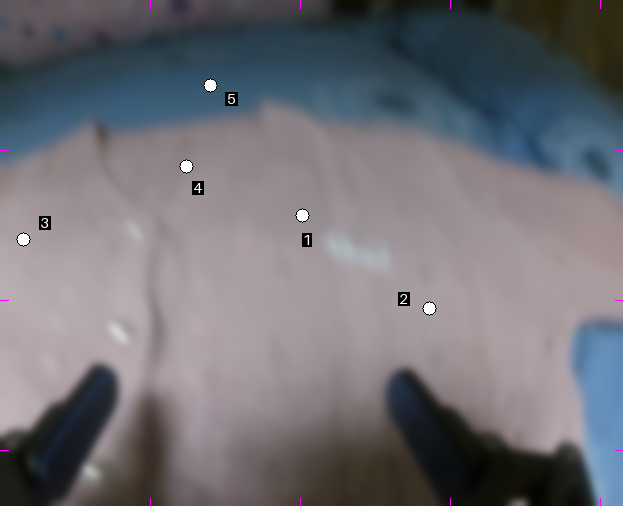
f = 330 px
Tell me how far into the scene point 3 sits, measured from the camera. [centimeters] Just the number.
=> 16.2
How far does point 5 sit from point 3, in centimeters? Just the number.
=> 27.1
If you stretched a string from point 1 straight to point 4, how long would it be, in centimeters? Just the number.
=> 9.6
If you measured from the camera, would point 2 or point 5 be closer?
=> point 2
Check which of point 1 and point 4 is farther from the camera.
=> point 4
